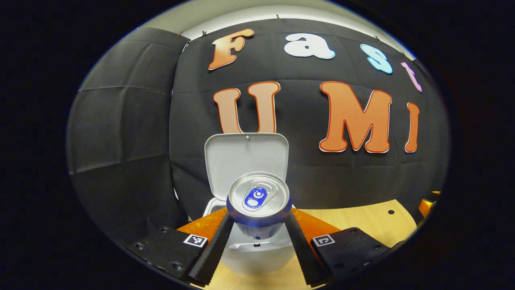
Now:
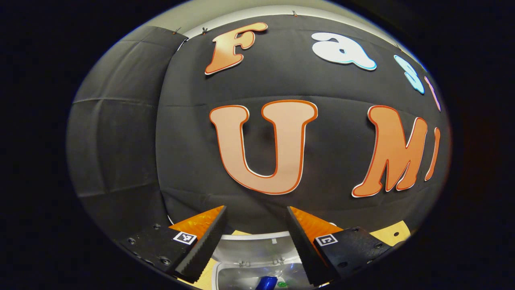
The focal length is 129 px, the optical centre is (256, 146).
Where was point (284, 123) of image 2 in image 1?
[261, 96]
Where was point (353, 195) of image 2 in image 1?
[321, 148]
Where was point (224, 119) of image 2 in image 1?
[223, 98]
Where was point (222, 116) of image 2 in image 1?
[222, 96]
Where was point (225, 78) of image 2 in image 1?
[224, 71]
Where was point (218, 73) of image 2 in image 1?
[218, 69]
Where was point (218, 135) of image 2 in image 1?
[219, 110]
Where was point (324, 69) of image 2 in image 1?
[291, 61]
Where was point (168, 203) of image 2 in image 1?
[175, 175]
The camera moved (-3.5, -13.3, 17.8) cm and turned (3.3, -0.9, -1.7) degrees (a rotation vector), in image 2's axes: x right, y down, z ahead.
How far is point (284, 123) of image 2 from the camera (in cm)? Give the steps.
Match in image 1: (261, 96)
Lens distortion: too large to triangulate
Depth ~ 32.0 cm
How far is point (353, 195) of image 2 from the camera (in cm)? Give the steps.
Match in image 1: (321, 148)
Lens distortion: too large to triangulate
Depth ~ 30.3 cm
